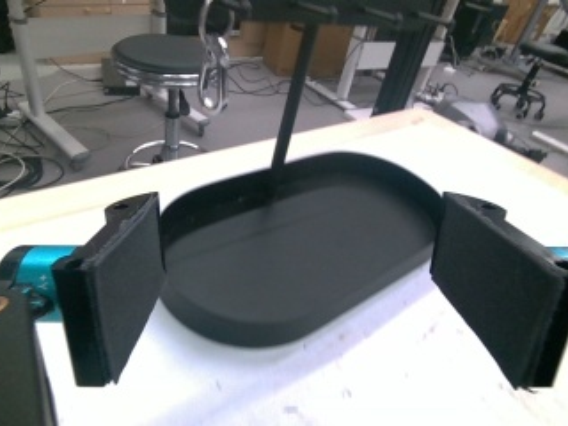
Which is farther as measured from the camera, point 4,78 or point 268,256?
point 4,78

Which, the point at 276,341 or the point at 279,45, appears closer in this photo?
the point at 276,341

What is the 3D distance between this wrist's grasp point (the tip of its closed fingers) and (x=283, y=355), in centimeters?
16.9

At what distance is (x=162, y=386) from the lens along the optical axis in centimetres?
22.5

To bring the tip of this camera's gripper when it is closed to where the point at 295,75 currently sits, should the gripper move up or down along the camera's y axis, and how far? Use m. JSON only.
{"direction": "up", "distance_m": 0.121}

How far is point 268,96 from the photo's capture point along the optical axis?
227.2 cm

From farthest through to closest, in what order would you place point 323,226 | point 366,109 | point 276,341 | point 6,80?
point 366,109
point 6,80
point 323,226
point 276,341

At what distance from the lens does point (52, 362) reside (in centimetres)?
22.2

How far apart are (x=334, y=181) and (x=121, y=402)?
304 millimetres

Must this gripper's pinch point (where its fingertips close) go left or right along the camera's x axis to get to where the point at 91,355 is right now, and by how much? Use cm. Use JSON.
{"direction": "left", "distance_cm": 3.9}

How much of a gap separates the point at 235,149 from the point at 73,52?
4.632 ft

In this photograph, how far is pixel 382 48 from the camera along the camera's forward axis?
222.6 cm

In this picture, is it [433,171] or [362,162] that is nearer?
[362,162]

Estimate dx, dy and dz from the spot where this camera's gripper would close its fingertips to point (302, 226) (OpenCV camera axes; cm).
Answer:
(1.3, 0.5, 25.4)

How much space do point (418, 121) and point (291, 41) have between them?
6.921ft

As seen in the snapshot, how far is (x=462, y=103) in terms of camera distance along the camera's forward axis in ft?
6.525

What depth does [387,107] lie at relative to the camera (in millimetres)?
1454

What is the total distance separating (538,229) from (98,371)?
495 mm

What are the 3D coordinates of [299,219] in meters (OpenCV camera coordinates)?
(0.014, 0.006, 0.375)

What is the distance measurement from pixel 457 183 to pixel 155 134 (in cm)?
143.1

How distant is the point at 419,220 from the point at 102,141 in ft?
4.805

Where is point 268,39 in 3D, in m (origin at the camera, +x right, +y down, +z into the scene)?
(-0.107, -1.210, 2.684)

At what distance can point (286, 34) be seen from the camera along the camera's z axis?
2502 millimetres

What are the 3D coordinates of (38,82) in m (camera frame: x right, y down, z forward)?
(-0.945, -0.502, 1.425)

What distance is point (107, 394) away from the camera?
0.214 m

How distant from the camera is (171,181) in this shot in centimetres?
41.2

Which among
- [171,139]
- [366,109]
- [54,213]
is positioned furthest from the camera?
[366,109]
